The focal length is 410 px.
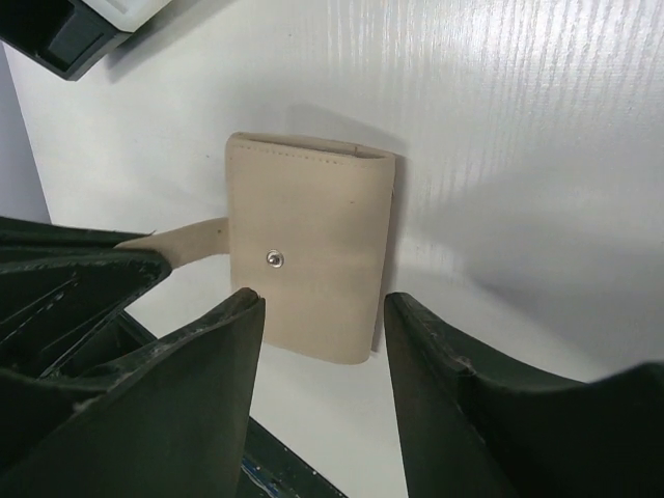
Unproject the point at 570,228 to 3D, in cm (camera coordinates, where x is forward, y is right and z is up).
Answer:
(13.7, 7.9, 0.7)

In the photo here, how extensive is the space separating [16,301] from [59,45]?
0.205m

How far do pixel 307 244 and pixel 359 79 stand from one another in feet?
0.249

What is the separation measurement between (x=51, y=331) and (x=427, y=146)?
0.575ft

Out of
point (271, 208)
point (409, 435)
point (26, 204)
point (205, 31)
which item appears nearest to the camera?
point (409, 435)

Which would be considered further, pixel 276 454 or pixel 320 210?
pixel 276 454

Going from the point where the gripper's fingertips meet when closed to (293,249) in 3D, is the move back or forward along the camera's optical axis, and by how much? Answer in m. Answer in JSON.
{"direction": "forward", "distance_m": 0.044}

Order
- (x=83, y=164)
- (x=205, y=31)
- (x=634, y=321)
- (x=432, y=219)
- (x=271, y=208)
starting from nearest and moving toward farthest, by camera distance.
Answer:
(x=634, y=321) → (x=432, y=219) → (x=271, y=208) → (x=205, y=31) → (x=83, y=164)

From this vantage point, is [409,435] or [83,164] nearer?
[409,435]

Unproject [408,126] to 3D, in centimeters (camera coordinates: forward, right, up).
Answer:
(16.4, 3.0, 5.0)

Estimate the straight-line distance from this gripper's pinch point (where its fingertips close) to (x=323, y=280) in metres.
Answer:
0.045

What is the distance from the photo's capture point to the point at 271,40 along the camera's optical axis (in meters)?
0.198

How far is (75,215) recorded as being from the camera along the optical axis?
0.481 m

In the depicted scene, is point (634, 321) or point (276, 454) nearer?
point (634, 321)

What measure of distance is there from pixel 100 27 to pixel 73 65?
6.8cm

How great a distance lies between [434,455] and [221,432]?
0.155 ft

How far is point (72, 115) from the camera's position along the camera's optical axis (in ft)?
1.321

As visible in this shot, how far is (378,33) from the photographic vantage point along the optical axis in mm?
161

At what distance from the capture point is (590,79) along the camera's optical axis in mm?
121

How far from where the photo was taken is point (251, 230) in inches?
7.82

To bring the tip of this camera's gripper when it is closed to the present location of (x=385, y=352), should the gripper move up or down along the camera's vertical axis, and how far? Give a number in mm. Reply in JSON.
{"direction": "down", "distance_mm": 35}

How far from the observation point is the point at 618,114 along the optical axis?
119mm

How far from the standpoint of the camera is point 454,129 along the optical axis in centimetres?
15.2

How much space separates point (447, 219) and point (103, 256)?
0.475ft

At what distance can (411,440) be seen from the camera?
4.01 inches

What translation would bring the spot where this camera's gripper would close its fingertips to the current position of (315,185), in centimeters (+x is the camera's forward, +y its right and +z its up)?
(2.6, -0.6, 4.6)

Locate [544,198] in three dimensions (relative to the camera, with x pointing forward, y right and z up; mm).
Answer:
(139, 72, 17)
